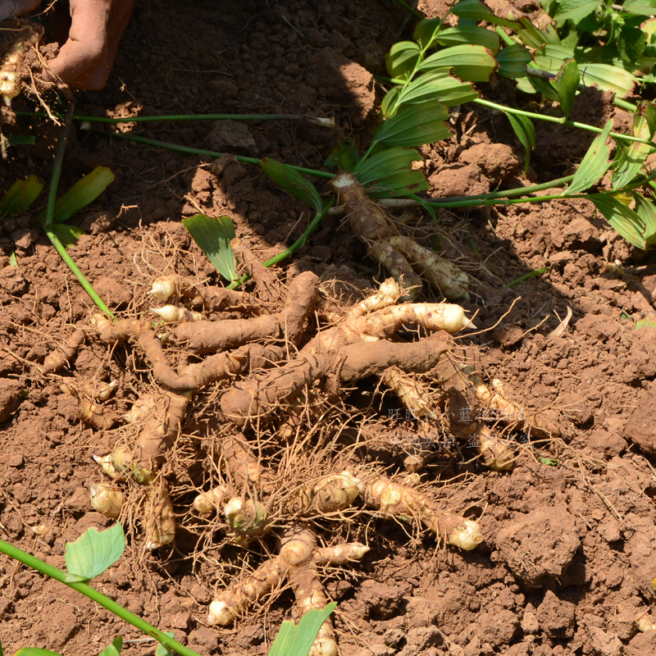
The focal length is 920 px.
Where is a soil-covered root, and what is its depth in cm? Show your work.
Position in the image: (325, 366)
Edges: (220, 404), (448, 339)
Size in the image = √((448 - 220)² + (404 - 339)²) = 237 px
True size ≈ 18.4 cm
Depth = focal length · true size / size in the image = 920 · 18.4 / 237 = 71.4 cm
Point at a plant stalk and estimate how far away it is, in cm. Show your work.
Position in the image: (192, 116)
Edges: (17, 114), (332, 119)
Size in the image = √((332 - 17)² + (119 - 114)²) = 315 px
True size ≈ 29.5 cm
Depth = focal length · true size / size in the image = 920 · 29.5 / 315 = 86.2 cm
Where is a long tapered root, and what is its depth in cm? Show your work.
Position in the image: (421, 512)
Edges: (363, 483), (481, 540)
Size in the image = √((481 - 363)² + (540 - 483)²) = 131 px
True size ≈ 10.0 cm
Depth = focal length · true size / size in the image = 920 · 10.0 / 131 = 70.2 cm
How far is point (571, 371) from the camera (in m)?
0.786
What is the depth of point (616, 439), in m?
0.753
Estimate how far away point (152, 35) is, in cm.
88.5
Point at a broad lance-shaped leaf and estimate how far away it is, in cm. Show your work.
Position in the image: (437, 89)
Edges: (385, 96), (477, 91)
Size in the image = √((477 - 385)² + (96 - 91)²) = 92 px
True size ≈ 8.6 cm
Depth = focal length · true size / size in the image = 920 · 8.6 / 92 = 86.0 cm
